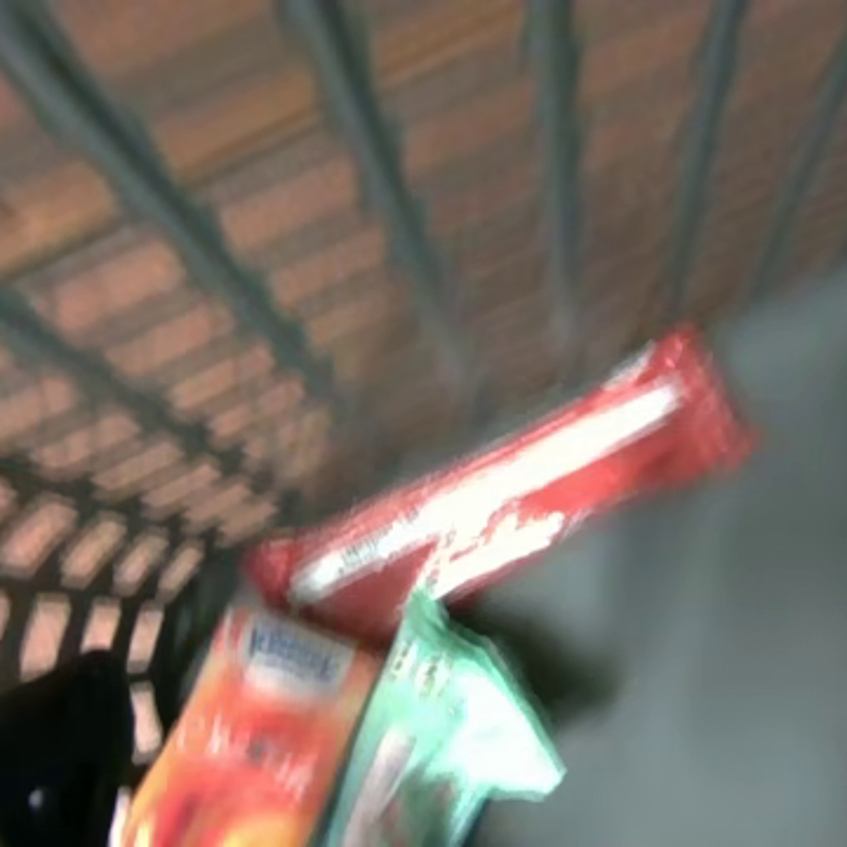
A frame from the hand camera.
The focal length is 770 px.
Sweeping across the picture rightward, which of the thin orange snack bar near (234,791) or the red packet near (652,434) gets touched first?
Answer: the thin orange snack bar
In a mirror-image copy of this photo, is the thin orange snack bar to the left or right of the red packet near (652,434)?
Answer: right
